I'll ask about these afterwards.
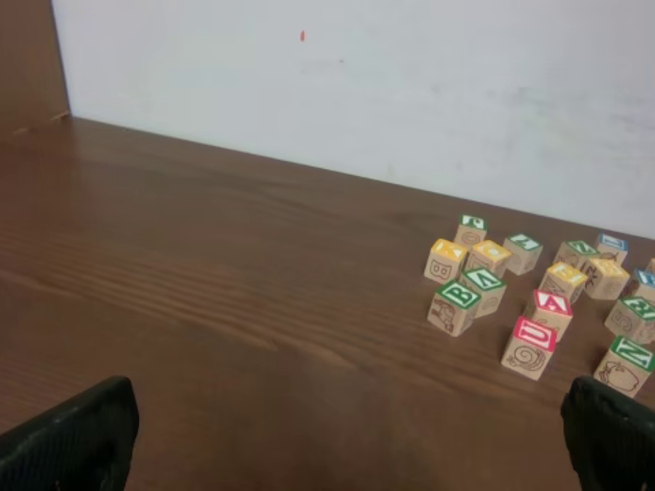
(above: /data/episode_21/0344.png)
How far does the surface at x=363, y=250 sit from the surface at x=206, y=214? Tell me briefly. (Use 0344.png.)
About 6.8 inches apart.
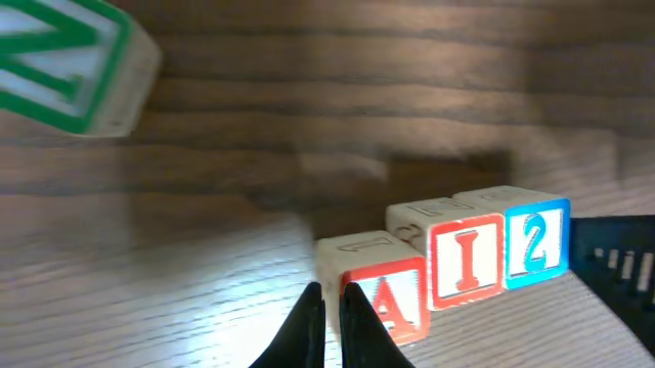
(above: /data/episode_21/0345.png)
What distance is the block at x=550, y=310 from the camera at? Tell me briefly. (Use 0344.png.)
Approximately 14.1 inches.
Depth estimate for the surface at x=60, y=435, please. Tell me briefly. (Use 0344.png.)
Roughly 2.9 inches from the viewpoint.
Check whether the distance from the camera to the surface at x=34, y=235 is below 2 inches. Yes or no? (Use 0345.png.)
no
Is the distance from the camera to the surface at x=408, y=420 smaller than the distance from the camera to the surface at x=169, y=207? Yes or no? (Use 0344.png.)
yes
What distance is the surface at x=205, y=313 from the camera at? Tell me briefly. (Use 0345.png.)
4.6 inches from the camera.
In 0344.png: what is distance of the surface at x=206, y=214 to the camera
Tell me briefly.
About 19.1 inches from the camera.
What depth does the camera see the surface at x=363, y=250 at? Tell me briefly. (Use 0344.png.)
The surface at x=363, y=250 sits about 18.2 inches away.
